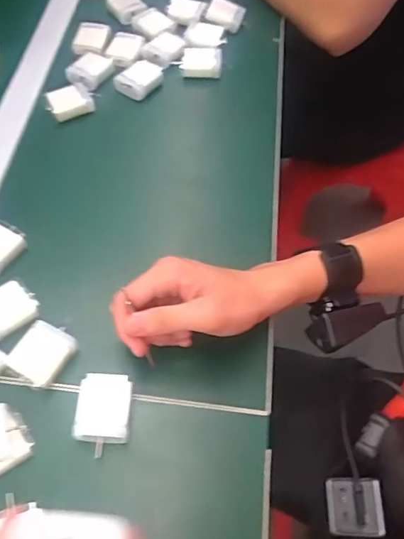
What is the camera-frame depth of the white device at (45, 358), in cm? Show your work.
Edges: (60, 328), (22, 377)
True size parallel to the image plane ≈ 5.2 cm
Size in the image = √((60 − 22)² + (377 − 328)²) = 62 px
Focal length ≈ 480 px
Depth = focal length × true size ÷ size in the image = 480 × 5.2 ÷ 62 = 40.3 cm
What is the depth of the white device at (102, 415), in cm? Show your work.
Edges: (105, 373), (97, 458)
True size parallel to the image plane ≈ 6.8 cm
Size in the image = √((105 − 97)² + (458 − 373)²) = 85 px
Depth = focal length × true size ÷ size in the image = 480 × 6.8 ÷ 85 = 38.4 cm
